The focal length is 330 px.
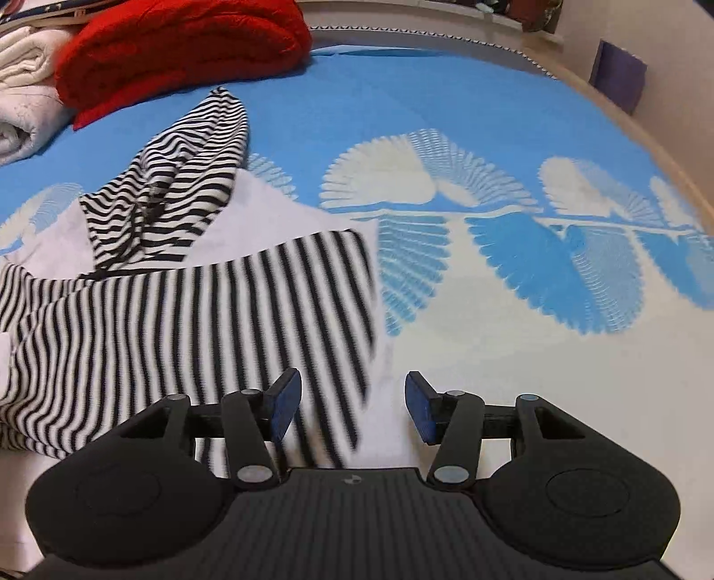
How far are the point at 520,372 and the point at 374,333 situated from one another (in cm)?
12.3

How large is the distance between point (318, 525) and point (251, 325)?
206 mm

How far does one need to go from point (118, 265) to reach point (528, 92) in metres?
0.866

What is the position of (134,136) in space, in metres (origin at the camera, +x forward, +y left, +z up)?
(0.437, 0.388, 0.288)

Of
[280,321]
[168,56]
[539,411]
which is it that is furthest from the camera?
[168,56]

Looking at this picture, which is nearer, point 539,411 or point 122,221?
point 539,411

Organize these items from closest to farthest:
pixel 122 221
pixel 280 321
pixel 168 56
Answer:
pixel 280 321 < pixel 122 221 < pixel 168 56

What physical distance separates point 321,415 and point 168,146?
0.385 meters

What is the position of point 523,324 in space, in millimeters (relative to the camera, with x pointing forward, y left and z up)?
(263, -146, -21)

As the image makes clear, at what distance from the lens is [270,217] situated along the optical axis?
0.306 m

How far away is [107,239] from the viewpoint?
0.287 meters

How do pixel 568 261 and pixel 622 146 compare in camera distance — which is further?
pixel 622 146

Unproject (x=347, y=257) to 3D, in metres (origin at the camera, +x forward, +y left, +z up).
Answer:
(0.270, 0.006, 0.035)

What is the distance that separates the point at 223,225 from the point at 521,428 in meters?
0.303

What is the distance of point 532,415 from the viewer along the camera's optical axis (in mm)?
77

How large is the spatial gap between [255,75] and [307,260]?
53.9 cm

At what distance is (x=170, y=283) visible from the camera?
251mm

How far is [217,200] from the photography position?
309mm

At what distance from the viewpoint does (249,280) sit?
0.863 feet

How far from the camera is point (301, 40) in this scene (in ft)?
1.679

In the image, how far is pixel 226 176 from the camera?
318 millimetres

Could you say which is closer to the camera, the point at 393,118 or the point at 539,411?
the point at 539,411

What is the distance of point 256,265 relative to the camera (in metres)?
0.270
